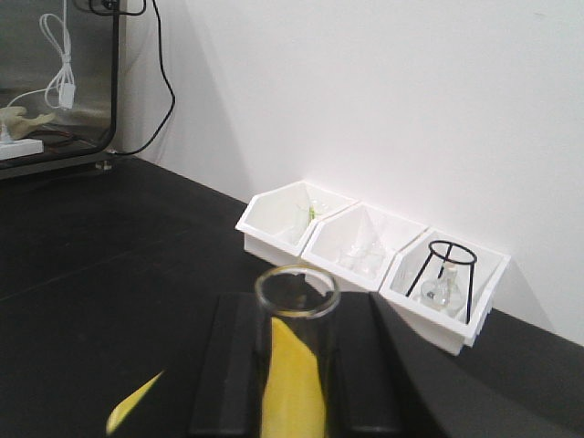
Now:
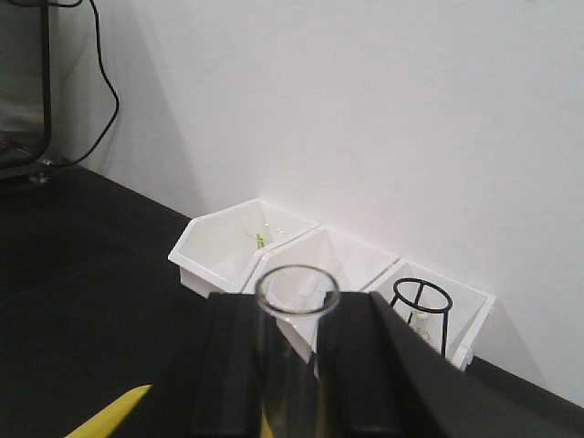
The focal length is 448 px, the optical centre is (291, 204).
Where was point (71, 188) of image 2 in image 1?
[132, 174]
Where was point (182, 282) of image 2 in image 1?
[245, 248]
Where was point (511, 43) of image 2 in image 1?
[524, 48]
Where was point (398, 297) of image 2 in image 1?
[433, 254]
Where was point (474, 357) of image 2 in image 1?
[493, 307]
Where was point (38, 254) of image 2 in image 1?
[124, 225]
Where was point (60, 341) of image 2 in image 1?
[163, 288]
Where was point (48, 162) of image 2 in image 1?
[114, 152]
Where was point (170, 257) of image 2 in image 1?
[237, 227]
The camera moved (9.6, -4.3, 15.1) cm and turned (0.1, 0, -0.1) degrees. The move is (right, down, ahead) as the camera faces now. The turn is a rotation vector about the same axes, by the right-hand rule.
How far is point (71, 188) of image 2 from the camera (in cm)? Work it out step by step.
In image 1: (132, 174)
Lens distortion: small
Without the rotation = (132, 174) rotated by (-0.1, 0, 0.1) degrees = (132, 175)
Shift in x = 132 − 71 = 61 px
Pixels from centre = 132 − 291 = -159 px
Depth = (focal length × move right − pixels from centre × move ahead) / shift = (448 × 9.6 − (-159) × 15.1) / 61 = (4300.8 − (-2400.9)) / 61 = 6701.7 / 61 = 109.9 cm
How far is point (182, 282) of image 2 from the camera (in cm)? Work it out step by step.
In image 1: (245, 248)
Lens distortion: small
Without the rotation = (245, 248) rotated by (-0.1, 0, 0.1) degrees = (245, 249)
Shift in x = 245 − 182 = 63 px
Pixels from centre = 245 − 291 = -46 px
Depth = (focal length × move right − pixels from centre × move ahead) / shift = (448 × 9.6 − (-46) × 15.1) / 63 = (4300.8 − (-694.6)) / 63 = 4995.4 / 63 = 79.3 cm
